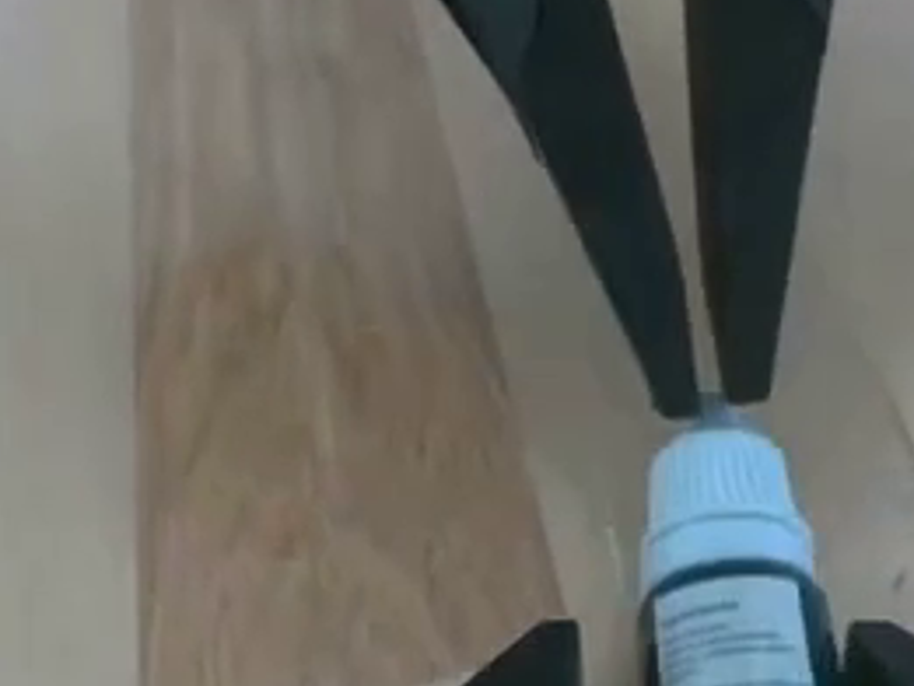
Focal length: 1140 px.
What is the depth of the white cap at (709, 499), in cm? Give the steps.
Real span ≈ 1.4 cm
Opposite edges: (649, 507), (788, 489)
Span in the image = √((788 - 649)² + (507 - 489)²) = 140 px
Depth = focal length · real span / span in the image = 1140 · 1.4 / 140 = 11.4 cm
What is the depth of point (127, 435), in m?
0.140
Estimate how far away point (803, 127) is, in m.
0.111
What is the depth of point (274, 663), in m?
0.121
